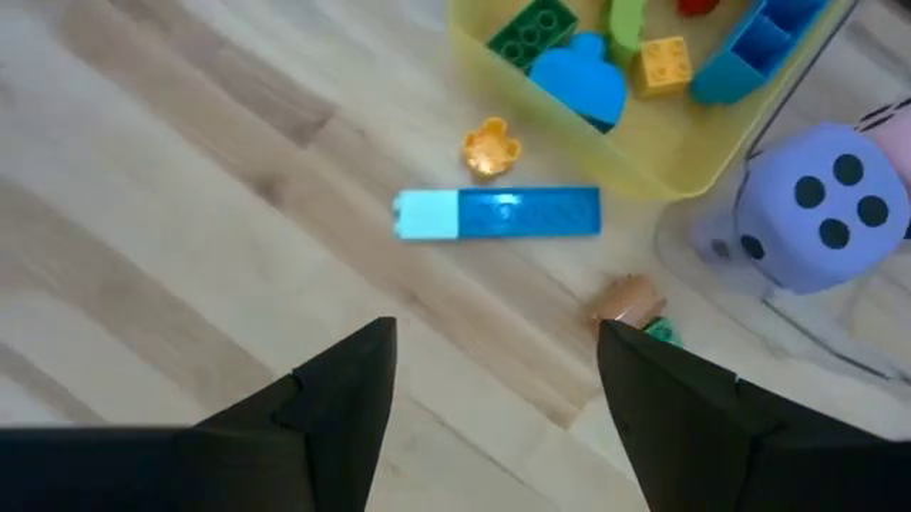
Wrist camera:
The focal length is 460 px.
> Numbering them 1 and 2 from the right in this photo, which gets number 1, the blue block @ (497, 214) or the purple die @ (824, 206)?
the purple die
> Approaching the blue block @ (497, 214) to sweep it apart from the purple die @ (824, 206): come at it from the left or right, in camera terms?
right
